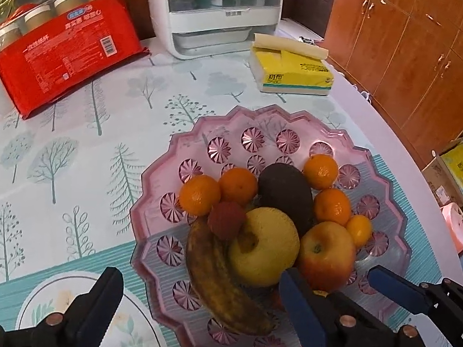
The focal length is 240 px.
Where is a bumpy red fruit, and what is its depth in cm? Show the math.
Position in the image: (226, 219)
Edge pixels: (217, 236), (234, 202)
Size in pixels = √((234 - 217)² + (236 - 202)²) = 38 px
True size ≈ 3.2 cm
Distance from the camera = focal length × true size / size in pixels = 240 × 3.2 / 38 = 20.2 cm
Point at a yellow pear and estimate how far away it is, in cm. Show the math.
Position in the image: (264, 248)
Edge pixels: (246, 284), (283, 212)
Size in pixels = √((283 - 246)² + (284 - 212)²) = 81 px
True size ≈ 6.9 cm
Distance from the camera = focal length × true size / size in pixels = 240 × 6.9 / 81 = 20.4 cm
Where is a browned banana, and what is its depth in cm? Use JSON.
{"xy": [223, 295], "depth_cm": 17.4}
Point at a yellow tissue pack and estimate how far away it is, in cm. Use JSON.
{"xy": [294, 68], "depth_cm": 32.3}
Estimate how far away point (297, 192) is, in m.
0.222
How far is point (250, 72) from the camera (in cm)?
39.5
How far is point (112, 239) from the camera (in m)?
0.263
